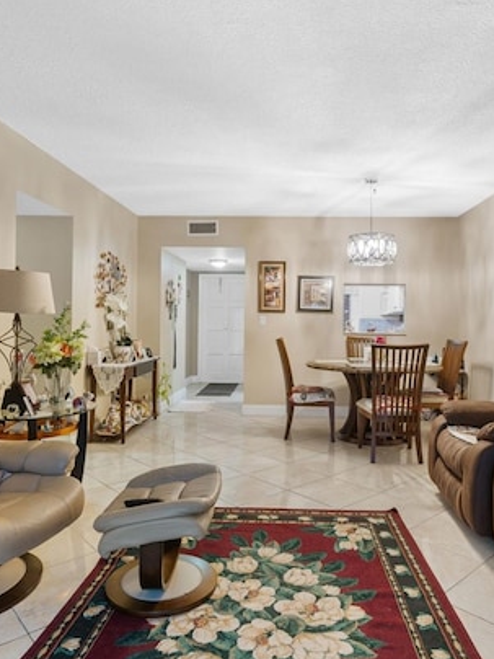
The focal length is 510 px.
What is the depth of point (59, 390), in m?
3.629
